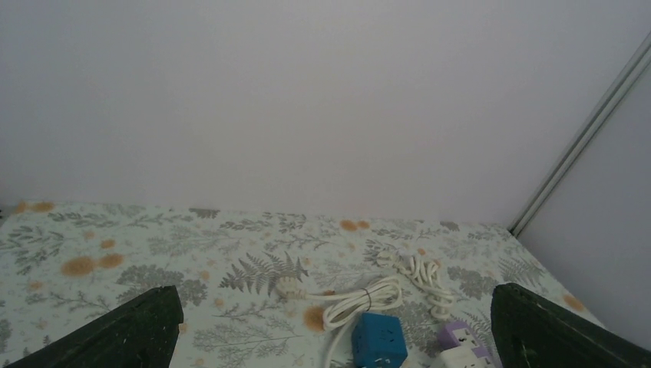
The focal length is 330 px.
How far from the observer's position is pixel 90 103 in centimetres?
50.2

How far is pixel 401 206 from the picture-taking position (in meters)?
0.811

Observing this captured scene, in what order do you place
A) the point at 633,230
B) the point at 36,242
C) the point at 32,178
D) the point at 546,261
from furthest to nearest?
the point at 546,261, the point at 633,230, the point at 32,178, the point at 36,242

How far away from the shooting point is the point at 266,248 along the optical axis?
0.623 m

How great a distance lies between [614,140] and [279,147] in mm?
770

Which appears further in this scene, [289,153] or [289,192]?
[289,192]

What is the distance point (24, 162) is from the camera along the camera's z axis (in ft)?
1.727

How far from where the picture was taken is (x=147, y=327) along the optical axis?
80 mm

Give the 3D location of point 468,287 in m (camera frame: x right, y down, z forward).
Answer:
(0.295, 0.218, 0.687)

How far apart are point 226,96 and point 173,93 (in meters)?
0.082

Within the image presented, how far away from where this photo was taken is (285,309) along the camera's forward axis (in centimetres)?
52.4

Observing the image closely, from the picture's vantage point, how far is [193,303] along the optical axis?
0.489 meters

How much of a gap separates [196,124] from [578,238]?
0.915 meters

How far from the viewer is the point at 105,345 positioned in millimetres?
66

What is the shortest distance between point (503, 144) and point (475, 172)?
3.56 inches

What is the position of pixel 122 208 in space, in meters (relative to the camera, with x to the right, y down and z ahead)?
(-0.375, 0.048, 0.605)

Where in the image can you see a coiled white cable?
[361,295]

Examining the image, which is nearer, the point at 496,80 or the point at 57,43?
the point at 57,43
